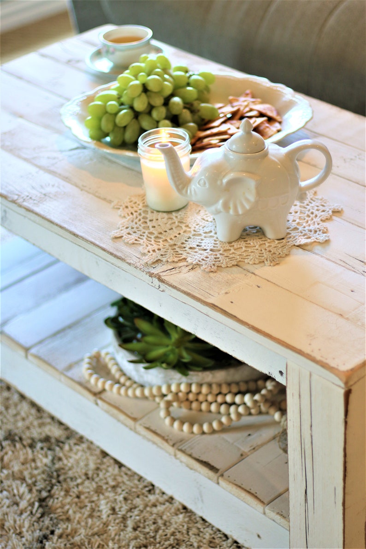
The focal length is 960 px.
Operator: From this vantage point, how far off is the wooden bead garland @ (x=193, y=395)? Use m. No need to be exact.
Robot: 1.3
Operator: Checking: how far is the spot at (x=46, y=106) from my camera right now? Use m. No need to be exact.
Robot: 1.5
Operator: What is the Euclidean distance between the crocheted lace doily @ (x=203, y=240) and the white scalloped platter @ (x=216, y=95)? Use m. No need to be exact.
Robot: 0.4
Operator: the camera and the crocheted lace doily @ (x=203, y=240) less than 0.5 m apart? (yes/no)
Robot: No
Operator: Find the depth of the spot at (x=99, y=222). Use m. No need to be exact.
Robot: 1.2
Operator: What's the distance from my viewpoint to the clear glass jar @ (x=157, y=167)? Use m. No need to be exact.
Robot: 1.2
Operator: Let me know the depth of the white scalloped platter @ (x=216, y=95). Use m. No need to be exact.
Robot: 1.4
